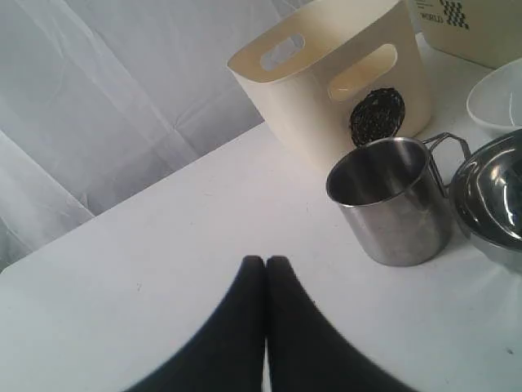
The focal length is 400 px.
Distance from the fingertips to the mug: 18.9 cm.
